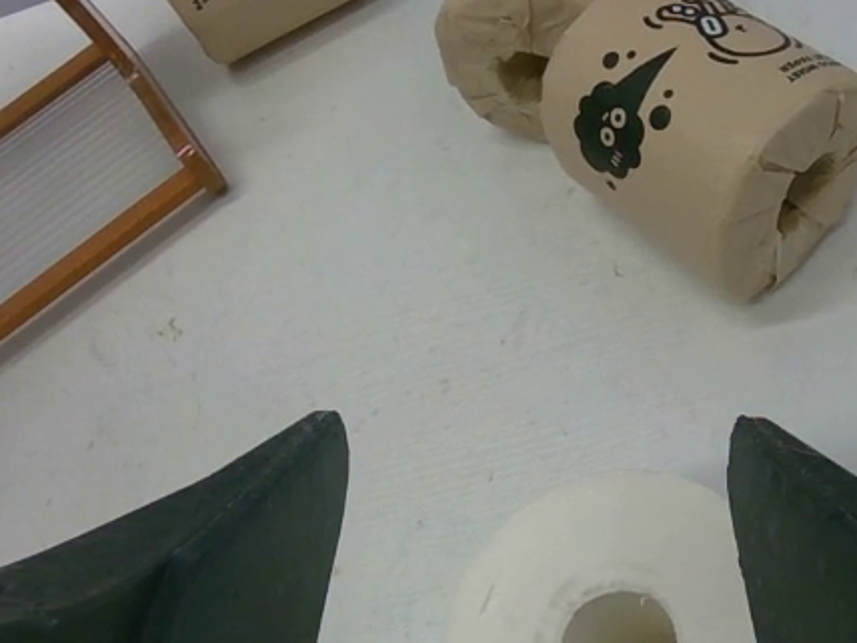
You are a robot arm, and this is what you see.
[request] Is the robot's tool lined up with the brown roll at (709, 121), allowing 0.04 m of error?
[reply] No
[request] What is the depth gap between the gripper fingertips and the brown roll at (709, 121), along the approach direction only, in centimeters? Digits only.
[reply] 19
